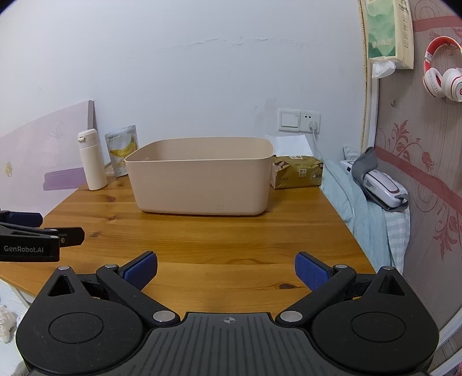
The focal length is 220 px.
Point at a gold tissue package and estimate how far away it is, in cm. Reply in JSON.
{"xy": [294, 171], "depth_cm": 50.0}
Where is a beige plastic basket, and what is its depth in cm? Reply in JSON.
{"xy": [196, 175], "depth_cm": 36.4}
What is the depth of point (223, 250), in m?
0.332
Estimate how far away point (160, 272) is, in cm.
29.0
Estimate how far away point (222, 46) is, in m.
0.652
